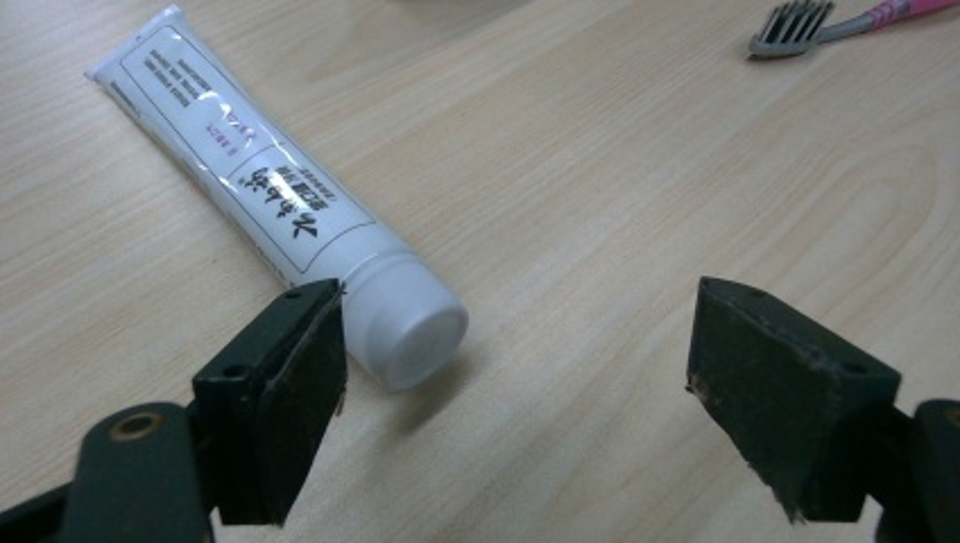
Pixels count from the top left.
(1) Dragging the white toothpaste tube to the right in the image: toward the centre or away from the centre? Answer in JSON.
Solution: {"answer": "toward the centre"}
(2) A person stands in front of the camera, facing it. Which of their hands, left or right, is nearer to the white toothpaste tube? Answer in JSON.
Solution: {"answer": "right"}
